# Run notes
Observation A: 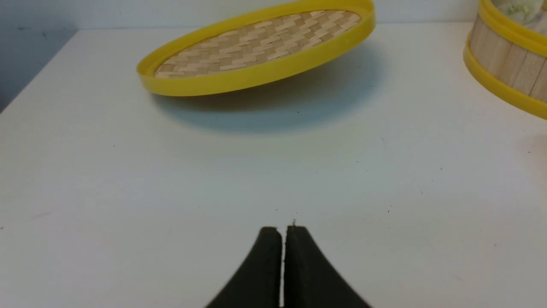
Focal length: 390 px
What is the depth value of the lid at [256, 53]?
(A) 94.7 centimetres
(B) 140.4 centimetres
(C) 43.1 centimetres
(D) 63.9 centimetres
(C) 43.1 centimetres
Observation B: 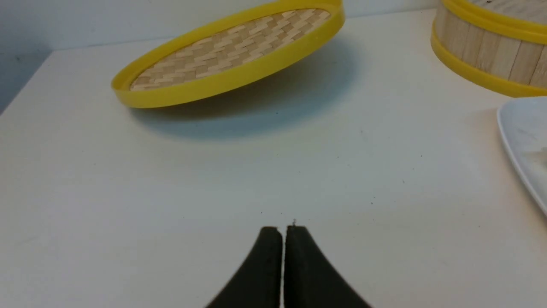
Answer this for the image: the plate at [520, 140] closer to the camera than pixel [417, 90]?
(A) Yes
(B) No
(A) Yes
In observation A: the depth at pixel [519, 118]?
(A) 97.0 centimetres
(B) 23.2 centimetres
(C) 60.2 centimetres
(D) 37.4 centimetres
(D) 37.4 centimetres
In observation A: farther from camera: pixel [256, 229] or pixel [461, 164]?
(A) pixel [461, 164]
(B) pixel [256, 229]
(A) pixel [461, 164]
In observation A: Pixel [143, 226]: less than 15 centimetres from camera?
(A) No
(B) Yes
(A) No
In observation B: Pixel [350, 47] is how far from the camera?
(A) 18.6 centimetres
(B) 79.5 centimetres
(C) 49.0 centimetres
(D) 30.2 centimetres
(C) 49.0 centimetres
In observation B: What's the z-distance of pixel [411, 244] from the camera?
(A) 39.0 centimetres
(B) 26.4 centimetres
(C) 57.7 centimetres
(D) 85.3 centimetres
(B) 26.4 centimetres
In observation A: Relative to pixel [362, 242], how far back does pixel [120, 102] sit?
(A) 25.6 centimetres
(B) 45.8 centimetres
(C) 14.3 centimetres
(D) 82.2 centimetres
(C) 14.3 centimetres
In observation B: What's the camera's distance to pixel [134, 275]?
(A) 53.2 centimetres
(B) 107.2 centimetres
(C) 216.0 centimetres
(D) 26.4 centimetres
(D) 26.4 centimetres
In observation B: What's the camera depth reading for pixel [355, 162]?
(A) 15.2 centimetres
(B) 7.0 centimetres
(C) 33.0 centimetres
(C) 33.0 centimetres
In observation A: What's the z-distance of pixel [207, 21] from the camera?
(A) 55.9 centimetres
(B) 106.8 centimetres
(A) 55.9 centimetres
